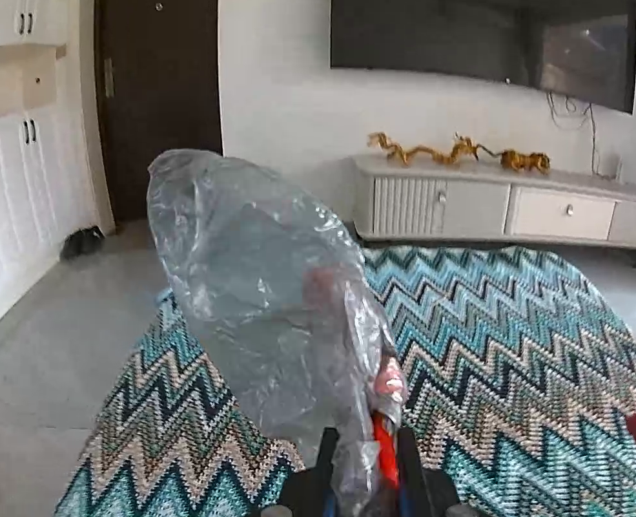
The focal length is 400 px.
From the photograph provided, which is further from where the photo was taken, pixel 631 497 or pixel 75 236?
pixel 75 236

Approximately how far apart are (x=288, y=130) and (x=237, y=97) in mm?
285

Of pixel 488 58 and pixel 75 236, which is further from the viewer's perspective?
pixel 75 236

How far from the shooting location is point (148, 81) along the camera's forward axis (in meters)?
2.177

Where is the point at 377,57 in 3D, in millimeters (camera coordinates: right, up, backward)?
(221, 870, -1534)

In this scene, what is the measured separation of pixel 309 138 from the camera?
173.2 cm

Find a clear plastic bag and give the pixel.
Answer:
(259,288)

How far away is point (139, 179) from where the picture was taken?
242.8cm

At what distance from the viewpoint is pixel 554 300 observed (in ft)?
1.508

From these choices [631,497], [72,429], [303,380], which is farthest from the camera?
[72,429]

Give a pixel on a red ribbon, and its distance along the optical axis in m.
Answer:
(388, 456), 0.092 m

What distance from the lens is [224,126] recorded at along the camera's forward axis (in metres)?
1.737

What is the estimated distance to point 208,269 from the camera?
4.90 inches

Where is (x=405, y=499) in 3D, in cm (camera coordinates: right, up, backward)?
(1.8, -5.1, -7.2)

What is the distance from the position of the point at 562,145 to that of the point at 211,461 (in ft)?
6.866

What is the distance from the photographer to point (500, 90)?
1616 mm

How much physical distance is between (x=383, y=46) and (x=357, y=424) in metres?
1.725

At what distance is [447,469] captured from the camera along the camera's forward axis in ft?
0.811

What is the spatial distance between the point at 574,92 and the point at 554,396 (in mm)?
1888
